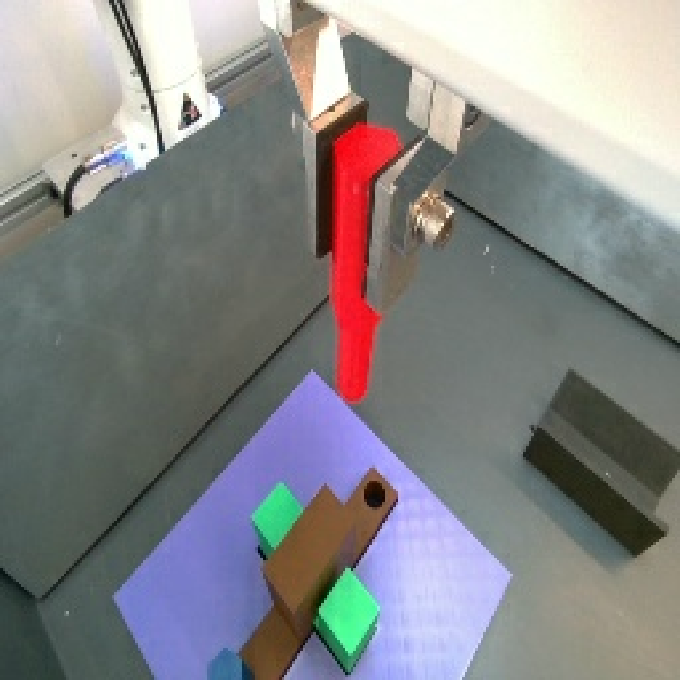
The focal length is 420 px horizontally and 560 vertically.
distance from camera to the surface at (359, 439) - 39.8 centimetres
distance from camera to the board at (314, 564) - 26.7 centimetres
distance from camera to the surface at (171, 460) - 44.5 centimetres
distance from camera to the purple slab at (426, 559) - 34.5 centimetres
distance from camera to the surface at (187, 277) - 45.0 centimetres
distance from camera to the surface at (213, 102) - 61.6 centimetres
